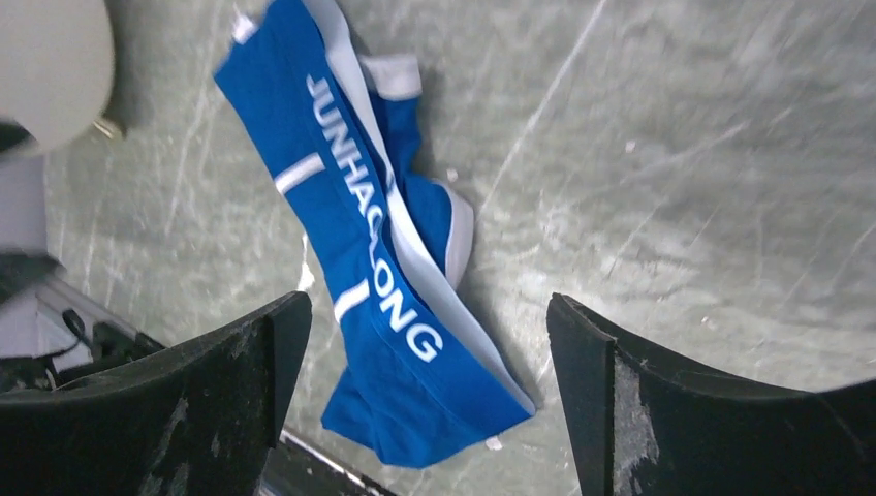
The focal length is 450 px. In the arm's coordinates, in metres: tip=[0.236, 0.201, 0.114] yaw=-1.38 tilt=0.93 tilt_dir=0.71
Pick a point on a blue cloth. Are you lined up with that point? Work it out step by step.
Blue cloth: pixel (430, 405)
Spot straight below the gripper: (546, 264)
Offset right in the image ≈ -0.046 m
Offset up in the image ≈ -0.075 m
Image right, in the arm's axes = (cos(yaw), sin(yaw)) = (cos(-1.38), sin(-1.38)) = (0.190, -0.982)
Image up, in the arm's axes = (-sin(yaw), cos(yaw)) = (0.982, 0.190)
Move = offset right × image right + offset up × image up = -0.046 × (0.190, -0.982) + (-0.075) × (0.982, 0.190) = (-0.082, 0.031) m
New position = tip + move = (0.236, 0.201) + (-0.082, 0.031) = (0.154, 0.232) m
Distance to move = √((-0.082)² + 0.031²) = 0.088 m
Lined up (within 0.02 m)? 0.088 ≥ 0.02, so no
